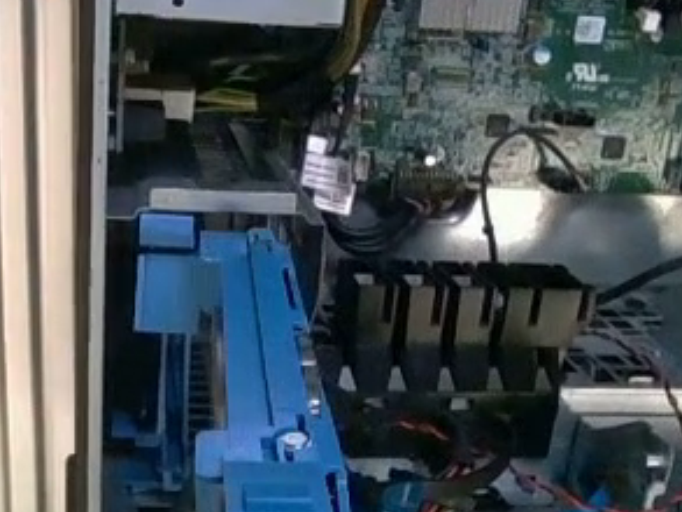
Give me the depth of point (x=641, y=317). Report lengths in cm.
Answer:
45.0
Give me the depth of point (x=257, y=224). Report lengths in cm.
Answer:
28.0
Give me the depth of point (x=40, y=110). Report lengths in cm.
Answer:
40.2
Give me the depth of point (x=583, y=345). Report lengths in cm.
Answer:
42.4
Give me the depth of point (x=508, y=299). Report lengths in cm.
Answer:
37.4
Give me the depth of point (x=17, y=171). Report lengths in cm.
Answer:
40.9
